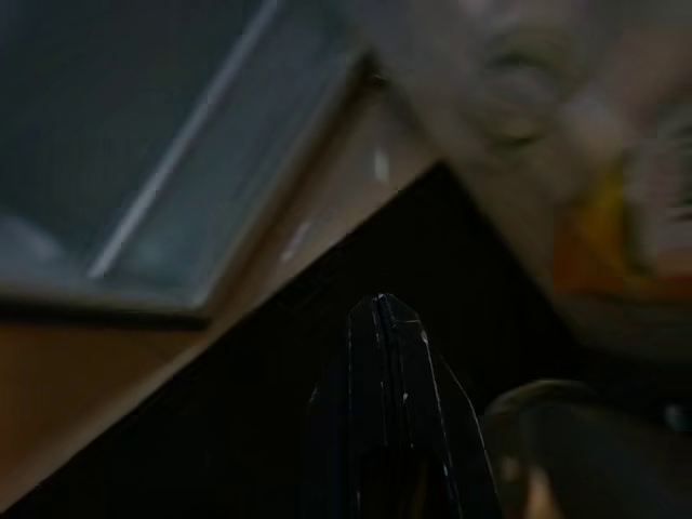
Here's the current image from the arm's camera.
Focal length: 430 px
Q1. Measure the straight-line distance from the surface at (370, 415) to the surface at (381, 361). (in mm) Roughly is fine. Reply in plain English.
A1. A string stretched from the surface at (370, 415) to the surface at (381, 361) would measure 11 mm.

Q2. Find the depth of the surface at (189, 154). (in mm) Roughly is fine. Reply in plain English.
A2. The surface at (189, 154) is at a depth of 450 mm.

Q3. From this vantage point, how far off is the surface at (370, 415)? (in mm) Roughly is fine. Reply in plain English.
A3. Measured from the camera, the surface at (370, 415) is 72 mm away.

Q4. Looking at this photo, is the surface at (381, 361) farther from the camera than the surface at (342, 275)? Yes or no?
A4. No

